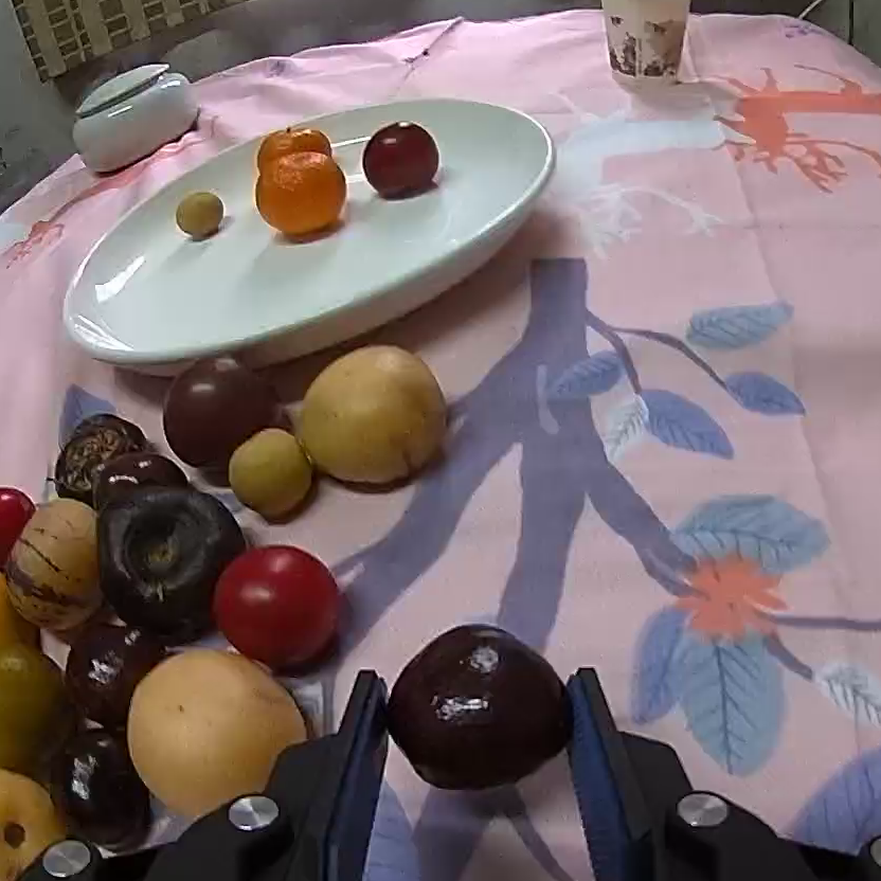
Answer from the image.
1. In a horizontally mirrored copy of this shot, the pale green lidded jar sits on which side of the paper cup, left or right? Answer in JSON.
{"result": "right"}
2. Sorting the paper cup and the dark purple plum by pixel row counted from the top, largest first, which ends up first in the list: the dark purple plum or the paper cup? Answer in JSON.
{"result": "the dark purple plum"}
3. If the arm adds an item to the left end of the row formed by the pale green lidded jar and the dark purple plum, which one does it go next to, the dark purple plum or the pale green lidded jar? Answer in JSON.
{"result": "the pale green lidded jar"}
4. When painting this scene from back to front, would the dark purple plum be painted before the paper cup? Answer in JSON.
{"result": "no"}
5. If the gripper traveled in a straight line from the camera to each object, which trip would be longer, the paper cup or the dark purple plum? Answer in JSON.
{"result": "the paper cup"}
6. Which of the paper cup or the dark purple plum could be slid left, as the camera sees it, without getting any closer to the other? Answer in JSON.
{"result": "the dark purple plum"}
